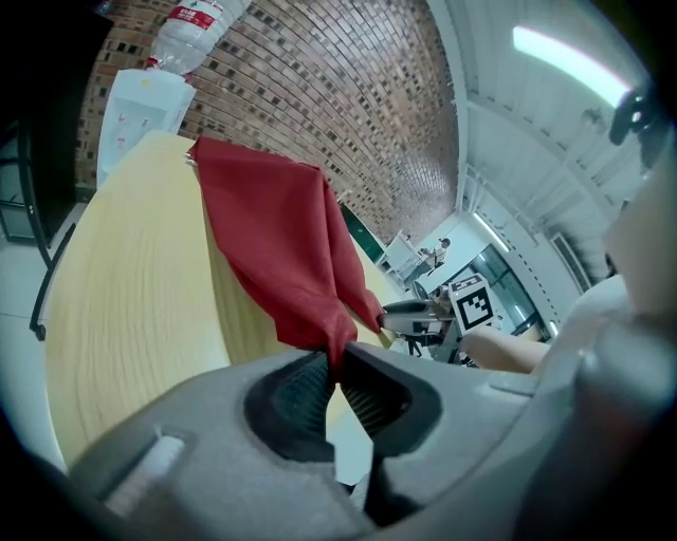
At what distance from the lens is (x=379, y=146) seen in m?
1.271

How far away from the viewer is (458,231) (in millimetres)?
3791

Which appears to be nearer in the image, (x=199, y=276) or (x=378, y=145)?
(x=199, y=276)

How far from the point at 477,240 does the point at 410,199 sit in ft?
9.444

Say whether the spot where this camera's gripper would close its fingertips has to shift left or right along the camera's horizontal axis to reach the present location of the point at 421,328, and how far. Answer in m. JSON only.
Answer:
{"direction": "right", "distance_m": 0.130}

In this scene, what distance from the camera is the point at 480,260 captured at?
11.535 feet

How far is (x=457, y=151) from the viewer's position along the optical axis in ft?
5.908

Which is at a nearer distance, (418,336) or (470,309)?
(470,309)

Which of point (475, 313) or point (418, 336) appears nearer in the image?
point (475, 313)

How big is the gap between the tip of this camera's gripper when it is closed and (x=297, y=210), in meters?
0.176

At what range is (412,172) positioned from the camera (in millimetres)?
1790

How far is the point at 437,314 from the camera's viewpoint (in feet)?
0.787

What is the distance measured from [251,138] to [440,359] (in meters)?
1.340

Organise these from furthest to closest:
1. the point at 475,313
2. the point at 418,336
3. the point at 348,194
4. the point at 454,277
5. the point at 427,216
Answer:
the point at 454,277
the point at 427,216
the point at 348,194
the point at 418,336
the point at 475,313

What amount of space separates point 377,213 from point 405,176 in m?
0.629

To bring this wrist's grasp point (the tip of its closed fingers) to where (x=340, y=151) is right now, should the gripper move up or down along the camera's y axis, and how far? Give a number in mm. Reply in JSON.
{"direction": "up", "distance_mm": 1016}

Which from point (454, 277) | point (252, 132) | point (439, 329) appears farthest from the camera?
point (454, 277)

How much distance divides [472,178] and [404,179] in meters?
1.781

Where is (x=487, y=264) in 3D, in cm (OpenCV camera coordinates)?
(398.0, -6.8, 340.9)

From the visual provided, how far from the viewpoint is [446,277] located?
391.0 centimetres

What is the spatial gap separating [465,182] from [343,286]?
4.054 meters

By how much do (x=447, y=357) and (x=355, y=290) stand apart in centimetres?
21.1

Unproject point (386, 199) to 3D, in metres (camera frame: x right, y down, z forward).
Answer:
(0.634, -0.911, 1.997)

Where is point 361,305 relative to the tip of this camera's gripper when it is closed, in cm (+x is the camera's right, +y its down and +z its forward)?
(2.8, 0.9, 14.4)

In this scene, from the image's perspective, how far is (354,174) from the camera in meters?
1.439

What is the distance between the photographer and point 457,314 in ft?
0.676

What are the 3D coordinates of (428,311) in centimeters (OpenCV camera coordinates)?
(15.9, 7.8, 25.8)
